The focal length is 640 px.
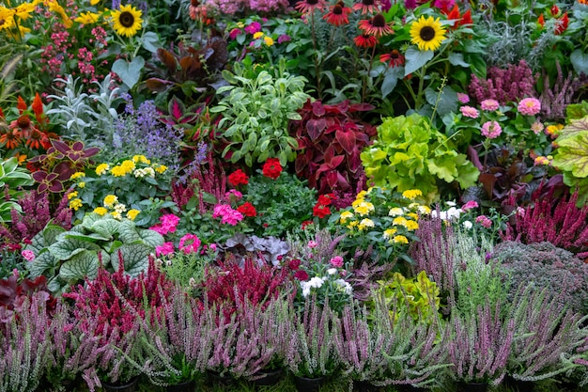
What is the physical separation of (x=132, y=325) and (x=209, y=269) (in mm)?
572

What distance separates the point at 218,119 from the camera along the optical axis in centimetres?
465

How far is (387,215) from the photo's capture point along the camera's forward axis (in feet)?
12.0

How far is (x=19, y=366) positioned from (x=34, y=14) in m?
3.50

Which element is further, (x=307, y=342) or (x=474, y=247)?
(x=474, y=247)

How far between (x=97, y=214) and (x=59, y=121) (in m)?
1.24

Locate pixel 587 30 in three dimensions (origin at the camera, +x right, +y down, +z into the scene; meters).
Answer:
(2.21, -1.24, 4.83)

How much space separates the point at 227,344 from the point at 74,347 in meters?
0.63

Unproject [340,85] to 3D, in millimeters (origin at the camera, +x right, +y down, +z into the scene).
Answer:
(371, -884, 5121)

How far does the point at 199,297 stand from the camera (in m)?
3.24

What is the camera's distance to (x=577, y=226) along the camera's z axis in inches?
142

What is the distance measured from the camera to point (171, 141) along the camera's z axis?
15.1 feet

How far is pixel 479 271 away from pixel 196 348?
4.91ft

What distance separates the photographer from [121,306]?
2.93m

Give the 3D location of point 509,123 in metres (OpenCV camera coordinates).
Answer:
(1.53, -0.51, 4.55)

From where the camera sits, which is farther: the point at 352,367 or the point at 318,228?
the point at 318,228

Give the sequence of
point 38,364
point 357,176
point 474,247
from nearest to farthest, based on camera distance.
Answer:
point 38,364, point 474,247, point 357,176

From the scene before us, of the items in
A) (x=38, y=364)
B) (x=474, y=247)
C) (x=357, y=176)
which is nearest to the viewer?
(x=38, y=364)

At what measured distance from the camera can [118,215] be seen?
3559 mm

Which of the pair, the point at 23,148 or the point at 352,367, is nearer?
the point at 352,367

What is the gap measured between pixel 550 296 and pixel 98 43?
382 cm

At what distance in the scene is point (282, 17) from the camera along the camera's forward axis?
18.4 feet

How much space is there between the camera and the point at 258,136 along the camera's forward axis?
14.4 feet
